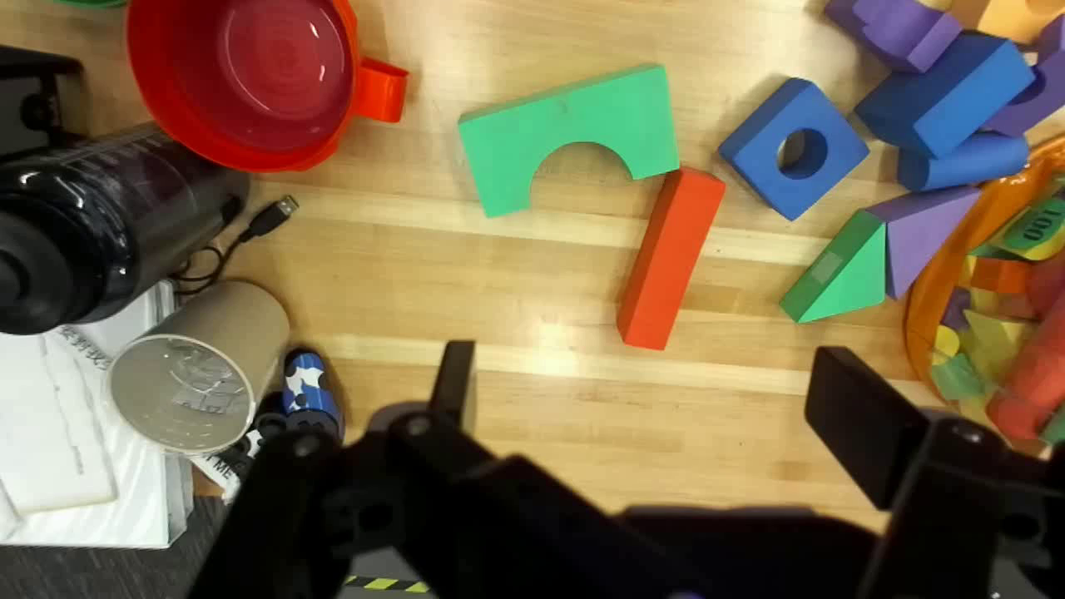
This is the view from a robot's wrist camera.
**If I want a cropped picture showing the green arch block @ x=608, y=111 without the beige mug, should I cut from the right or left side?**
Left

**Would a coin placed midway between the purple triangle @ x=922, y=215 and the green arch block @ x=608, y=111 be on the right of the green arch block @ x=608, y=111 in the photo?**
Yes

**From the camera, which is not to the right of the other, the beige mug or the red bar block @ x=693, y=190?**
The beige mug

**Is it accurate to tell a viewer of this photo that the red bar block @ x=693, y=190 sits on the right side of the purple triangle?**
No

